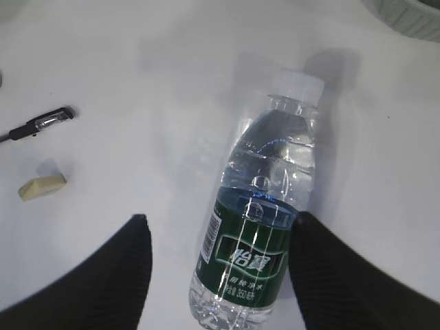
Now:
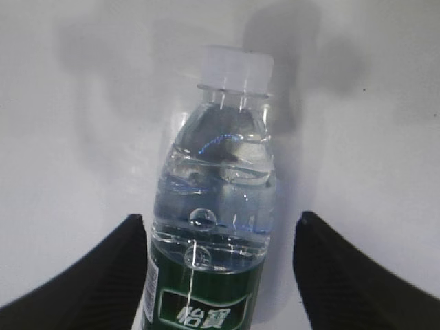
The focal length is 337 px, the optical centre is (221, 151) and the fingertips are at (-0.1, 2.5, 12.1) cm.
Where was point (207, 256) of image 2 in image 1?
[260, 211]
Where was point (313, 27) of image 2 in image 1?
[355, 68]
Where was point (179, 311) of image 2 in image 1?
[233, 252]
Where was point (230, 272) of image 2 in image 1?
[275, 227]
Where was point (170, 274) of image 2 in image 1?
[230, 224]
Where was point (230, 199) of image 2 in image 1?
[280, 179]
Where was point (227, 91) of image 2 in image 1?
[290, 99]
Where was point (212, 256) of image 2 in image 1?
[264, 212]
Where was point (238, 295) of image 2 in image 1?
[277, 249]
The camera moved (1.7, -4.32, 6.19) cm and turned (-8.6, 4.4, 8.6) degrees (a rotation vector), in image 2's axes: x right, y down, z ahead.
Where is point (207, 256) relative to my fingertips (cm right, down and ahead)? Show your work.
Match in image 1: (260, 211)
Lens distortion: small
With the camera's turn undone = (260, 211) rotated by (8.6, -4.4, -8.6) degrees = (238, 155)
Disparity in y = 155 − 256 = -101 px
Pixels from centre = 155 − 151 = 4 px
Depth = (focal length × move down − pixels from centre × move ahead) ÷ disparity = (337 × (-4.32) − 4 × 6.19) ÷ (-101) = (-1455.84 − 24.76) ÷ (-101) = -1480.6 ÷ (-101) = 14.7 cm
Right of the camera = (x − centre x) × depth ÷ focal length = (207 − 221) × 14.7 ÷ 337 = -0.6 cm
Down from the camera = (y − centre y) × depth ÷ focal length = (256 − 151) × 14.7 ÷ 337 = 4.6 cm
Offset = (right, down, depth) − fingertips = (-0.6, 4.6, 14.7) − (-0.1, 2.5, 12.1) = (-0.5, 2.1, 2.6) cm
Would the fingertips close on that exact spot? no
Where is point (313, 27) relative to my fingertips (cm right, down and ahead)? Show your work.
Match in image 1: (355, 68)
Lens distortion: small
With the camera's turn undone = (355, 68) rotated by (8.6, -4.4, -8.6) degrees = (314, -3)
Disparity in y = -3 − 27 = -30 px
Pixels from centre = -3 − 151 = -154 px
Depth = (focal length × move down − pixels from centre × move ahead) ÷ disparity = (337 × (-4.32) − (-154) × 6.19) ÷ (-30) = (-1455.84 − (-953.26)) ÷ (-30) = -502.58 ÷ (-30) = 16.8 cm
Right of the camera = (x − centre x) × depth ÷ focal length = (313 − 221) × 16.8 ÷ 337 = 4.6 cm
Down from the camera = (y − centre y) × depth ÷ focal length = (27 − 151) × 16.8 ÷ 337 = -6.2 cm
Offset = (right, down, depth) − fingertips = (4.6, -6.2, 16.8) − (-0.1, 2.5, 12.1) = (4.7, -8.7, 4.7) cm
Would the fingertips close on that exact spot? no
